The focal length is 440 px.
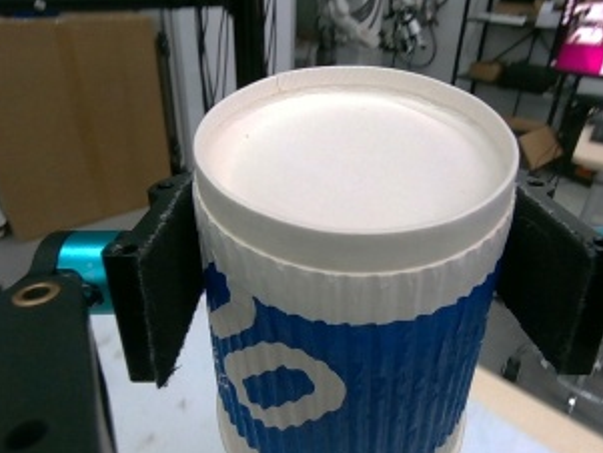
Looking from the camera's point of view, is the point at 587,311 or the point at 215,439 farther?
the point at 215,439

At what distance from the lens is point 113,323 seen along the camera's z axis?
0.63 meters

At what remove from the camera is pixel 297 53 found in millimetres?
3120

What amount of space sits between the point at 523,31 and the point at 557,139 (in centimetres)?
76.7

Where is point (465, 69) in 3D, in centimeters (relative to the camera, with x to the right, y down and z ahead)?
(117.9, -112.8, 307.9)

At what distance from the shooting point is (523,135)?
245.7 centimetres

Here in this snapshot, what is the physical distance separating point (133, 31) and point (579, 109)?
2.37 meters

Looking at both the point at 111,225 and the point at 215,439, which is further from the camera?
the point at 111,225

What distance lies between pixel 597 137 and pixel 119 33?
6.073ft

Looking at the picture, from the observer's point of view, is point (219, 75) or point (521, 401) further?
point (219, 75)

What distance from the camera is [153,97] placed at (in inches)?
80.93

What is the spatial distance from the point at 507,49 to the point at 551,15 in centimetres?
37.9

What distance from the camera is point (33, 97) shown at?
1.74 meters

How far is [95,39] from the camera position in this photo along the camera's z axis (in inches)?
70.69

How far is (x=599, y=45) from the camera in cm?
138.5

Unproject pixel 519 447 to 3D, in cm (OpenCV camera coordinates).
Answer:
(24.2, 24.5, 47.4)

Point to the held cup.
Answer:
(347,285)

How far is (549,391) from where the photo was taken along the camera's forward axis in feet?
4.29
